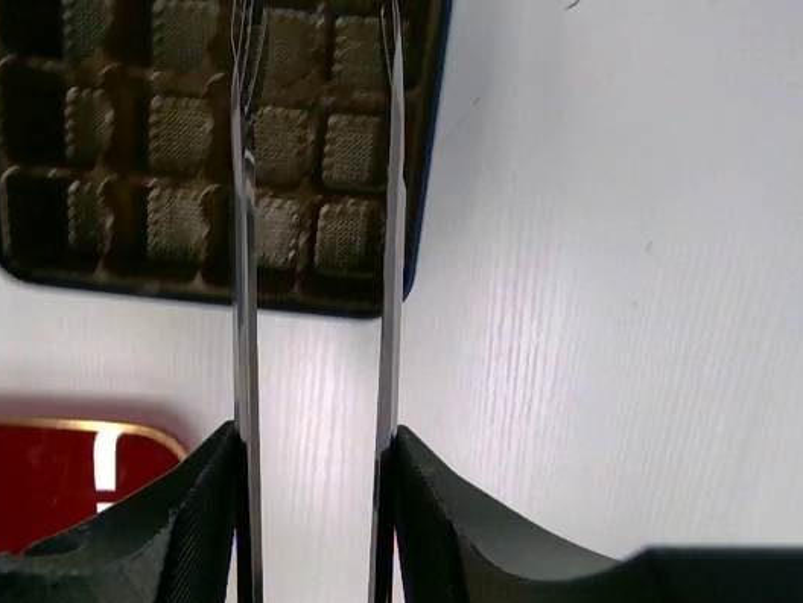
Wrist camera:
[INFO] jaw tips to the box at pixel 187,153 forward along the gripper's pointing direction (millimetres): 144
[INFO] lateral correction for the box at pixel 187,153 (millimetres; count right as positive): -56
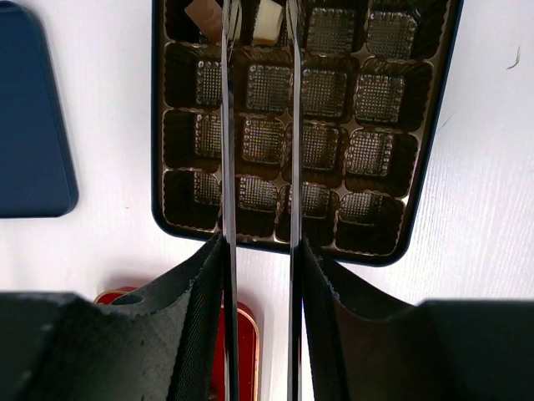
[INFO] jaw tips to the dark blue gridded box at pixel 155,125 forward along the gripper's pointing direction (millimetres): 99
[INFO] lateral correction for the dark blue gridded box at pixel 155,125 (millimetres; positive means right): -75
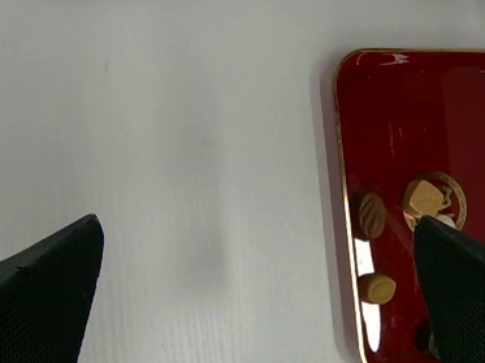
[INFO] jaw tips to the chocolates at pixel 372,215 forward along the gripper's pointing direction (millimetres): 124
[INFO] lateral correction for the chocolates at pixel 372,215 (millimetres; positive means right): +77
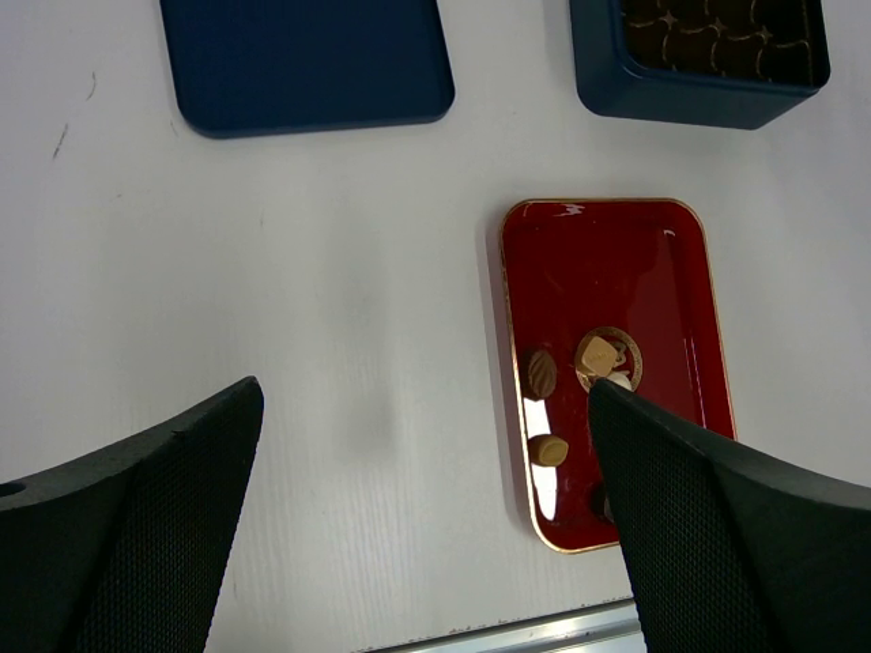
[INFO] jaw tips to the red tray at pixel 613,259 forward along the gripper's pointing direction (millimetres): 214
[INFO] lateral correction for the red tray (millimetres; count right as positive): +137
